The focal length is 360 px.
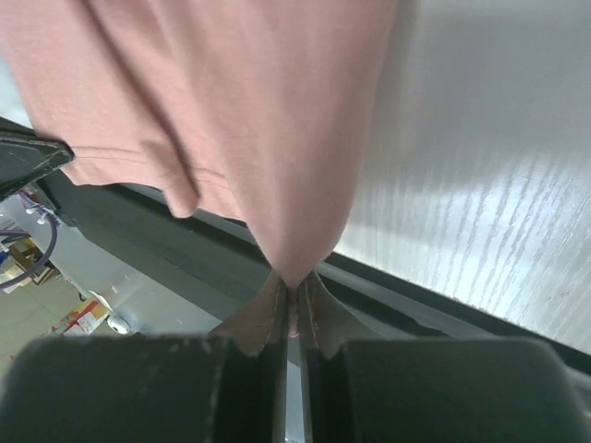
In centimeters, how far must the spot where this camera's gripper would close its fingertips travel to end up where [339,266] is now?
5.0

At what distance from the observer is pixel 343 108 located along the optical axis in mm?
112

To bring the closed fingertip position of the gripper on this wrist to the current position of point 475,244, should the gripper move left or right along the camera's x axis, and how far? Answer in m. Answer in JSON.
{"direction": "right", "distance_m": 0.070}

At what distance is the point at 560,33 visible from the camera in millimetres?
81

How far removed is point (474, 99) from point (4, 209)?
80.1cm

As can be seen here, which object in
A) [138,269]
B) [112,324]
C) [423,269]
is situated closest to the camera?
[423,269]

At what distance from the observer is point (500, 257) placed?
0.135 m

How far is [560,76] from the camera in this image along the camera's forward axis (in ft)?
0.283

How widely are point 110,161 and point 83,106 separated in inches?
1.47

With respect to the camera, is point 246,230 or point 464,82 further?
point 246,230

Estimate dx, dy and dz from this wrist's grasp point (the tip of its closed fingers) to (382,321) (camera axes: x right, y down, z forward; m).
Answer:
(0.047, 0.034, 0.042)

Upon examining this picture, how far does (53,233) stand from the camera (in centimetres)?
48.6

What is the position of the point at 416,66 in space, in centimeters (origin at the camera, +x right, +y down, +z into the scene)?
(3.4, -4.5, 10.3)

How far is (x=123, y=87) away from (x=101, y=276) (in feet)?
1.557

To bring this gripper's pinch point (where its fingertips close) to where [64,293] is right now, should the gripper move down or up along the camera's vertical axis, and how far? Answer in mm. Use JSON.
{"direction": "down", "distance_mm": 564}

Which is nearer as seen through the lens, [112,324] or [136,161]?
[136,161]

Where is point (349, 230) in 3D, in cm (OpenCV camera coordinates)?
(2.5, 0.3, 16.9)

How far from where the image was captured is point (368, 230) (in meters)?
0.162

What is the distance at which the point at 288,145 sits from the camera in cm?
12.5

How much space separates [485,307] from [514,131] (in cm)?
8.4

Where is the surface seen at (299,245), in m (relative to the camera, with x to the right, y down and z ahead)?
(0.001, 0.007, 0.128)

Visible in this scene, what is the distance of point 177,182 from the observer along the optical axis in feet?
0.655

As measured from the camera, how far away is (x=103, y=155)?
0.745 ft

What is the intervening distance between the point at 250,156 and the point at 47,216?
1.495 feet

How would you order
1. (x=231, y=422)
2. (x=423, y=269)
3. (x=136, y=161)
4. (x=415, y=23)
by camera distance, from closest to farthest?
(x=231, y=422), (x=415, y=23), (x=423, y=269), (x=136, y=161)

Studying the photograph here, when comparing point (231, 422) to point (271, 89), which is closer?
point (231, 422)

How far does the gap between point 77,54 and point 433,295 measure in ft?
0.692
